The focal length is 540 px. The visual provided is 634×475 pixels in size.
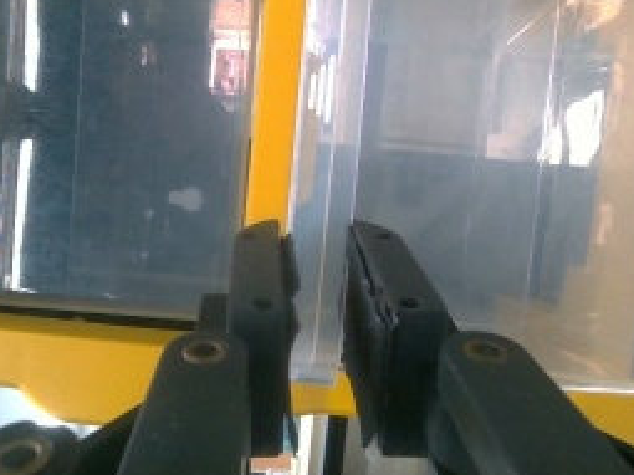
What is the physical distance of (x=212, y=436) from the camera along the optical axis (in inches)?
2.20

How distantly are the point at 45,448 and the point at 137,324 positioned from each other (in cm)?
9.7

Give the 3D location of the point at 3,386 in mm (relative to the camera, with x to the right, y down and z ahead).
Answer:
(-84, 40, 136)

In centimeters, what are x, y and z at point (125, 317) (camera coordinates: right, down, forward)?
(-5.6, 2.3, 15.1)

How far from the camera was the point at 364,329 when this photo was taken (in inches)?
3.48

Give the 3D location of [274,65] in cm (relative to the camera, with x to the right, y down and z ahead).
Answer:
(-1.1, -4.4, 13.8)

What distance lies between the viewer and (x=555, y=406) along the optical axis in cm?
6.5

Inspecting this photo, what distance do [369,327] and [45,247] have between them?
4.34 inches

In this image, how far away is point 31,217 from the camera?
0.150 metres

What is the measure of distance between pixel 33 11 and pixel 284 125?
0.085 meters

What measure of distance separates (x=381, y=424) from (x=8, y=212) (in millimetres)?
123

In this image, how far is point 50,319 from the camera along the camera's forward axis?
145 mm

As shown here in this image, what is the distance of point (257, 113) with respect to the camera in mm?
139

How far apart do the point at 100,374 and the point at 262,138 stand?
0.245 ft

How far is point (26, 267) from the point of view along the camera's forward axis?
0.149 meters

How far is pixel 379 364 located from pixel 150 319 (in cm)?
8.9

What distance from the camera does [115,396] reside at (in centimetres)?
13.7

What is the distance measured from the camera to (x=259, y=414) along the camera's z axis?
0.077 m
